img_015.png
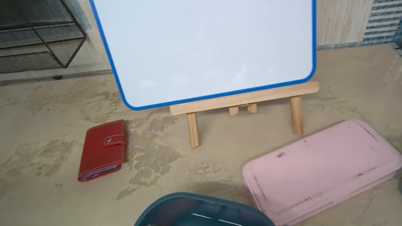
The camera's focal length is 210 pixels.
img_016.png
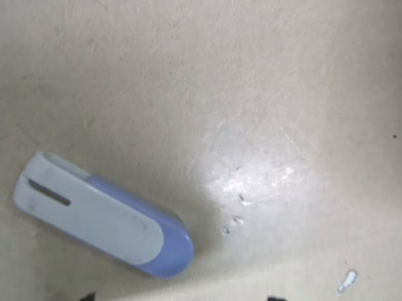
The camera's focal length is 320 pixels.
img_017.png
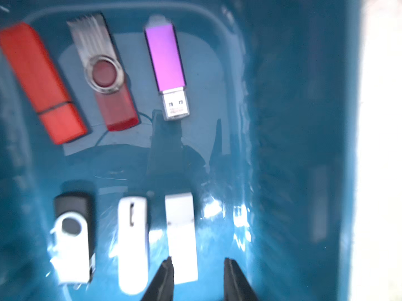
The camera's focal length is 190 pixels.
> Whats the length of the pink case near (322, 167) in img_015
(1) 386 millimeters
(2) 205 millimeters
(2) 205 millimeters
